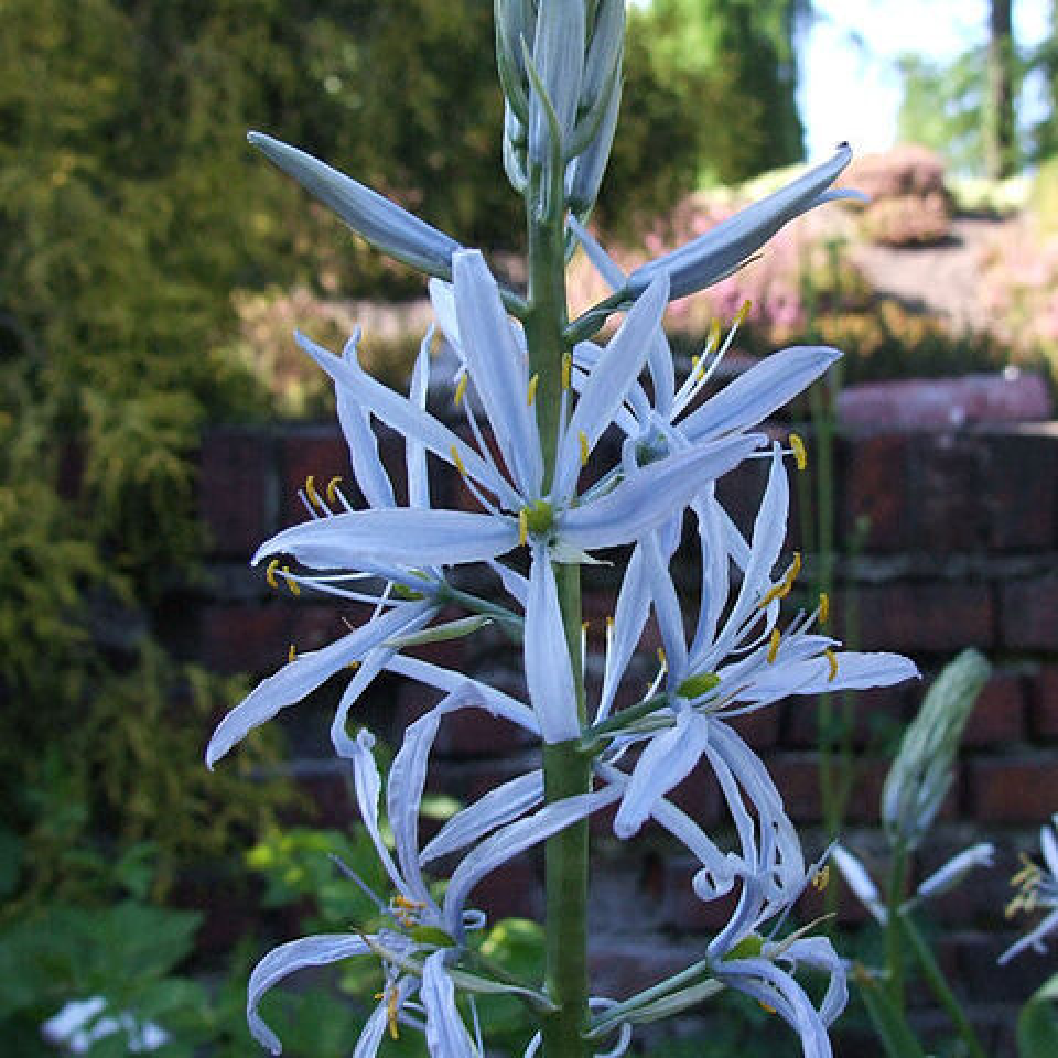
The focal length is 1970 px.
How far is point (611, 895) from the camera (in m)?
0.725
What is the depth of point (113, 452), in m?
0.697
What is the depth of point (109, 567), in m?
0.721
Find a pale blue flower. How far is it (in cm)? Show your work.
Position in the image: (730, 649)
Edge pixels: (629, 834), (779, 446)
Size in the image = √((779 − 629)² + (834 − 446)²) = 416 px
Actual size ≈ 6.5 cm
Distance = focal length × actual size ÷ size in the image = 1970 × 6.5 ÷ 416 = 30.8 cm
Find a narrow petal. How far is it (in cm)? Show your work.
Position in the image: (393, 538)
Edge pixels: (261, 545), (516, 534)
Size in the image = √((516 − 261)² + (545 − 534)²) = 255 px
Actual size ≈ 3.7 cm
Distance = focal length × actual size ÷ size in the image = 1970 × 3.7 ÷ 255 = 28.6 cm
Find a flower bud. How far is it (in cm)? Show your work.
Position in the image: (931, 750)
Edge pixels: (895, 843), (973, 651)
Size in the image = √((973 − 895)² + (843 − 651)²) = 207 px
Actual size ≈ 5.1 cm
Distance = focal length × actual size ÷ size in the image = 1970 × 5.1 ÷ 207 = 48.5 cm
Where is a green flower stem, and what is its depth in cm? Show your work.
Position in the image: (558, 757)
Edge pixels: (545, 168), (571, 1054)
Size in the image = √((571 − 545)² + (1054 − 168)²) = 886 px
Actual size ≈ 13.7 cm
Distance = focal length × actual size ÷ size in the image = 1970 × 13.7 ÷ 886 = 30.5 cm
